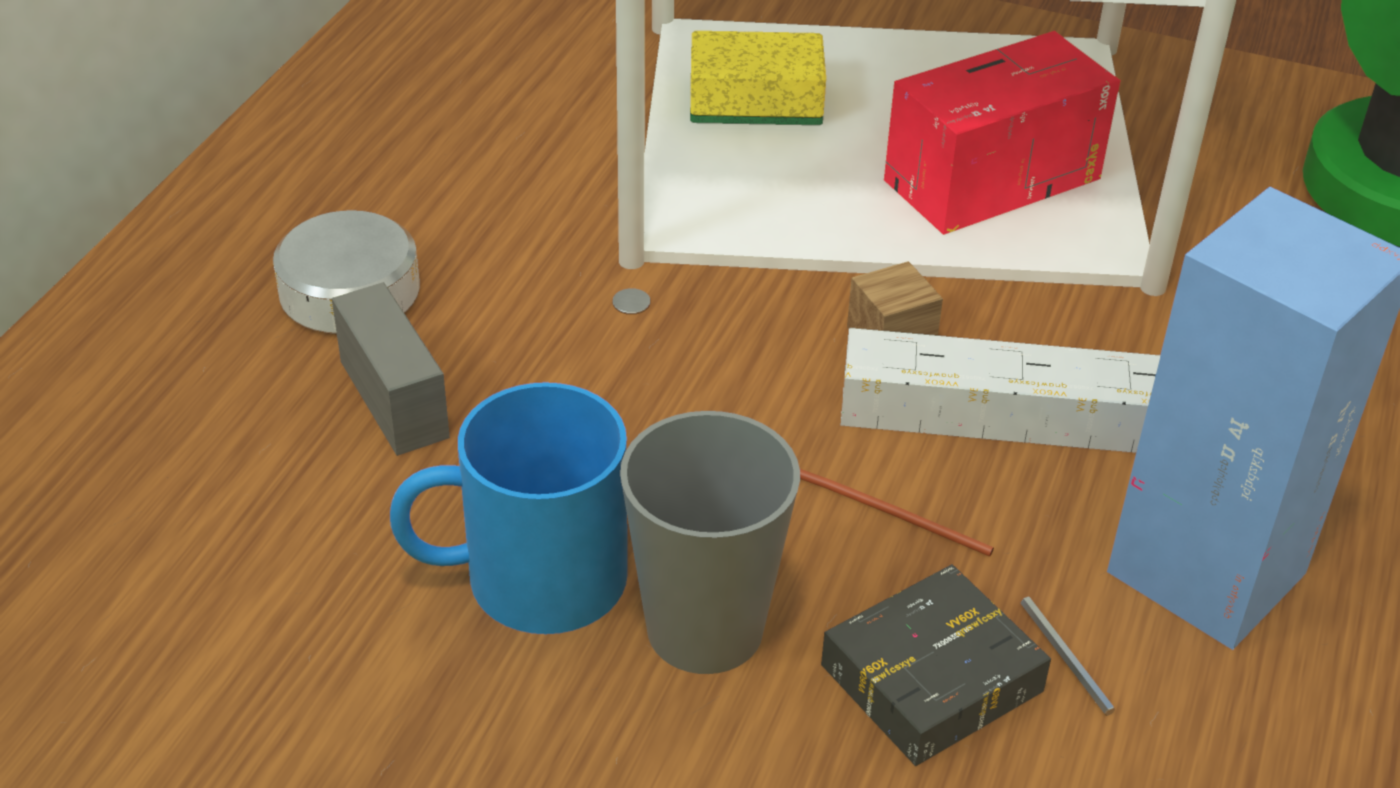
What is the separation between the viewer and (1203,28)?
40.73 inches

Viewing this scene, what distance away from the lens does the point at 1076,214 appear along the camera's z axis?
1204 mm

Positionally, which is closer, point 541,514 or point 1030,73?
point 541,514

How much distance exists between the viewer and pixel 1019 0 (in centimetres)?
285.8

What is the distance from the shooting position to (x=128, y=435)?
104.6cm

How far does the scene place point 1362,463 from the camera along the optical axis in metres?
1.050

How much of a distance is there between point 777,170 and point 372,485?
37.1 cm

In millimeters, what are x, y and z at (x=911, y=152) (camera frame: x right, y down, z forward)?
(135, -154, 1184)

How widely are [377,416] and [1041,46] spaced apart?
1.620ft

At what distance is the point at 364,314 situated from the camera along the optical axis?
1050 mm

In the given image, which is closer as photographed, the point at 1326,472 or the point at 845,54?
the point at 1326,472

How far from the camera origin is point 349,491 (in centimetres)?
101.7

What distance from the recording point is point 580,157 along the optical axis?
49.41 inches

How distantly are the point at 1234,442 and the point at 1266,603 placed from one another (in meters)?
0.119

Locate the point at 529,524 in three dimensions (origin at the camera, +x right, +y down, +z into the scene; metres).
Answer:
(-0.082, 0.062, 0.891)

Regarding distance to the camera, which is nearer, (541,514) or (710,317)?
(541,514)

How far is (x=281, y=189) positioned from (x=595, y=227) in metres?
0.210

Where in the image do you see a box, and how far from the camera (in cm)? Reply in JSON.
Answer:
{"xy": [999, 130], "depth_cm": 114.9}
